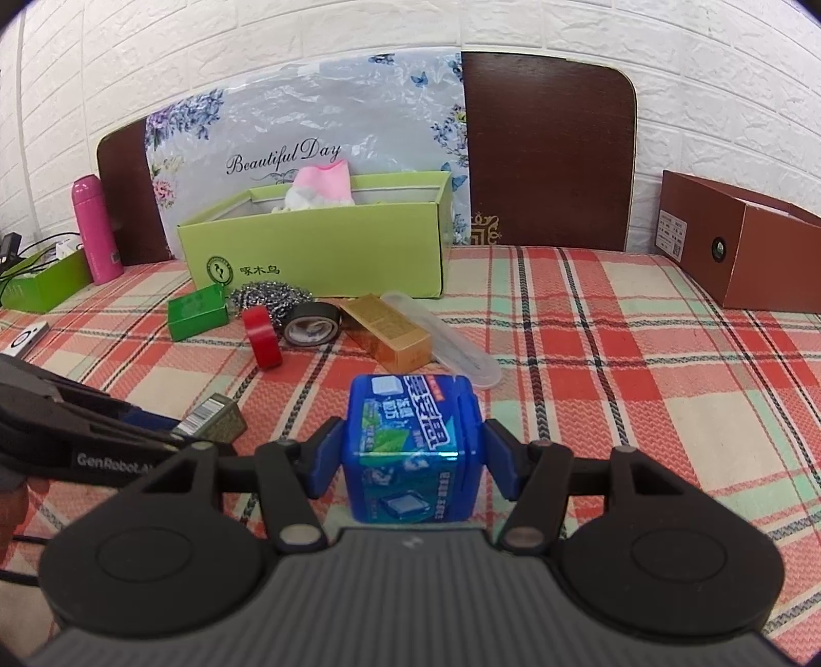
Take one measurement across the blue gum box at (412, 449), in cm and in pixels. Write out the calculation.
Physical span ≈ 4.6 cm
Endpoints: (341, 449), (485, 449)
Span in the image = 485 - 341 = 144 px
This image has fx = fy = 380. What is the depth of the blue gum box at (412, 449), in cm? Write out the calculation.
Distance from the camera = focal length × physical span / span in the image = 380 × 4.6 / 144 = 12.1 cm
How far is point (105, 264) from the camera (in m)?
0.504
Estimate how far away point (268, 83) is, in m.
0.393
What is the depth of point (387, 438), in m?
0.120
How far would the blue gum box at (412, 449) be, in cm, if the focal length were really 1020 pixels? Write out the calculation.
Distance from the camera = focal length × physical span / span in the image = 1020 × 4.6 / 144 = 32.6 cm
